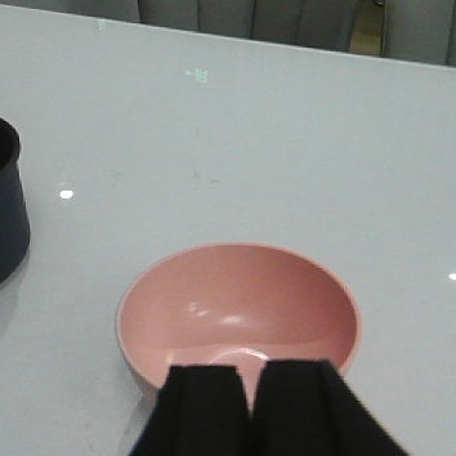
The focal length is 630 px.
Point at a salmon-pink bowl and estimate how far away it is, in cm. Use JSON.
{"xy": [229, 304], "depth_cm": 40.7}
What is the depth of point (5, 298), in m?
0.45
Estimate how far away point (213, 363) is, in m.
0.38
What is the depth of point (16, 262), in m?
0.46
